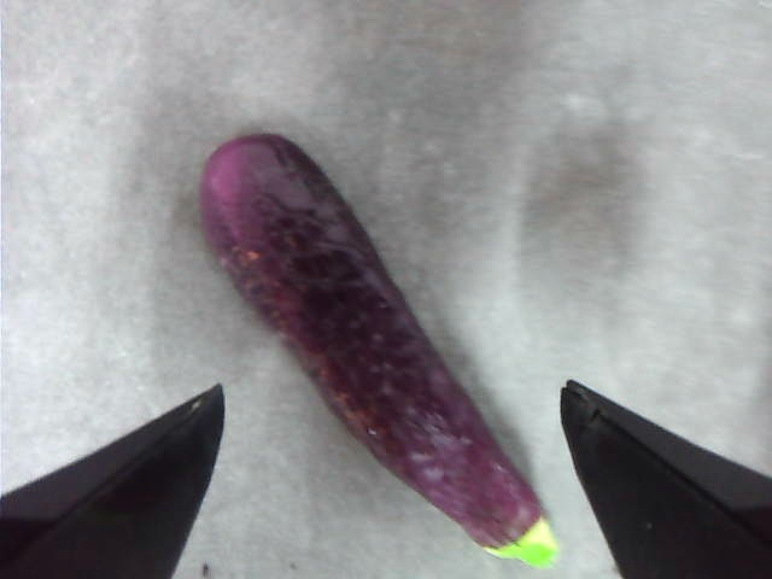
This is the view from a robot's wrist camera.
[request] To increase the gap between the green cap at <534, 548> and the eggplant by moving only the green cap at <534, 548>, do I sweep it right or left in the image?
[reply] right
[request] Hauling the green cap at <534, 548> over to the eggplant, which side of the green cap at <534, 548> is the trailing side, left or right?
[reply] right
